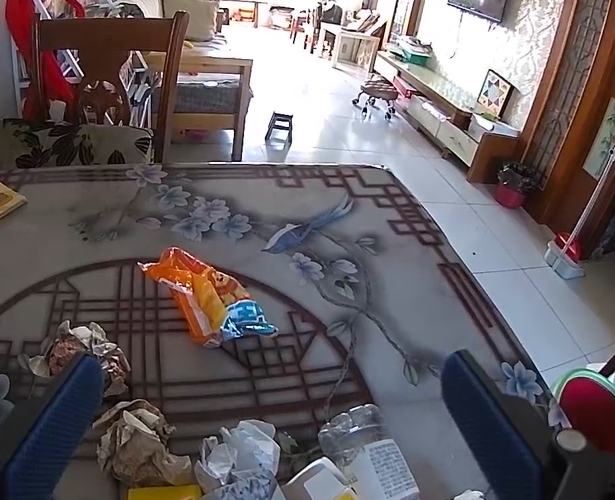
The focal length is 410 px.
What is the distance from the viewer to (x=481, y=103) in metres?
2.873

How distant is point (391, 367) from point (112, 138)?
67.6 centimetres

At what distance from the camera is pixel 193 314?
0.379 m

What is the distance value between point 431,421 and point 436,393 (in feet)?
0.114

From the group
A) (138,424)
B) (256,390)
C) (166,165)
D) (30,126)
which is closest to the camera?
(138,424)

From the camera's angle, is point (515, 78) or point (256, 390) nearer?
point (256, 390)

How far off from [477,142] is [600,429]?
2317 mm

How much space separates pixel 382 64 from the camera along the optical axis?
3642 millimetres

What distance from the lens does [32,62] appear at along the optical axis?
2.651ft

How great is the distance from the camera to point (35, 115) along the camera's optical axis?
0.887 metres

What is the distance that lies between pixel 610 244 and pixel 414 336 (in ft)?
8.502

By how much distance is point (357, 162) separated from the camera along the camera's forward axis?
100.13 inches

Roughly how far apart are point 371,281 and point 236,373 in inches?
8.67

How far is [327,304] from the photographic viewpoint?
1.572 ft

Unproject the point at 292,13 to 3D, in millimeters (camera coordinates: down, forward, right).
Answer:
(-3156, 4902, -155)

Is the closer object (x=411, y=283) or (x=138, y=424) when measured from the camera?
(x=138, y=424)

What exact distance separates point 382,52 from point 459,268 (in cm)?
363.5

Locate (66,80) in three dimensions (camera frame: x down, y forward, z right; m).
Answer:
(-0.446, 0.886, -0.627)

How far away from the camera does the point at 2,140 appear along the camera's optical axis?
68.9cm

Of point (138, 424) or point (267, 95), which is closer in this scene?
point (138, 424)

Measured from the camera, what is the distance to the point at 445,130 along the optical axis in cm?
283.3

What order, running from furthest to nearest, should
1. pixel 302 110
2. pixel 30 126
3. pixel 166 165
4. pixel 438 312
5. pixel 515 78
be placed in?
pixel 302 110 → pixel 515 78 → pixel 30 126 → pixel 166 165 → pixel 438 312

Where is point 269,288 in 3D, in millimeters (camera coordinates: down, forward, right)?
(45, 481, -44)
